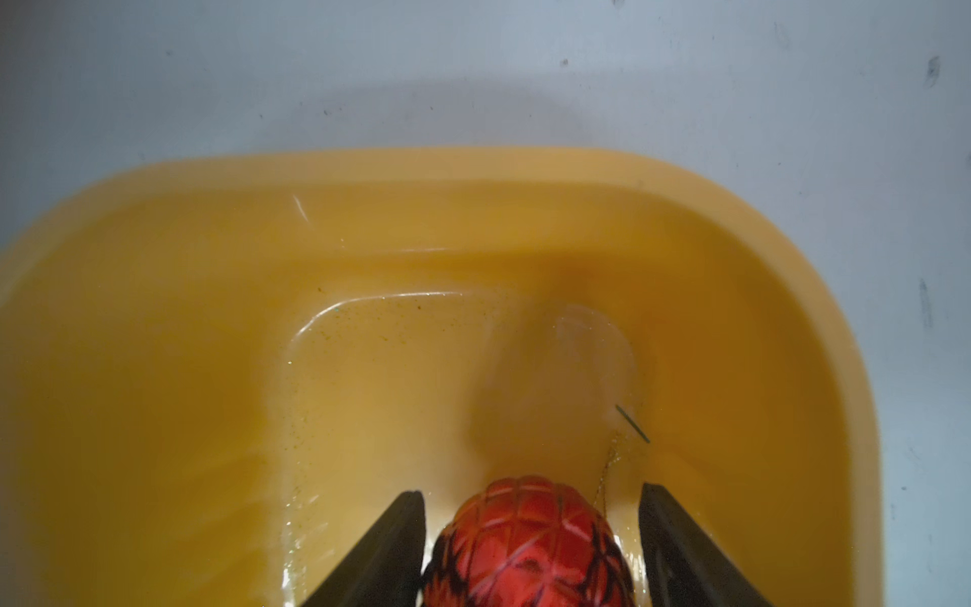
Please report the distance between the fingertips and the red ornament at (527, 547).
The red ornament at (527, 547) is 20 mm away.
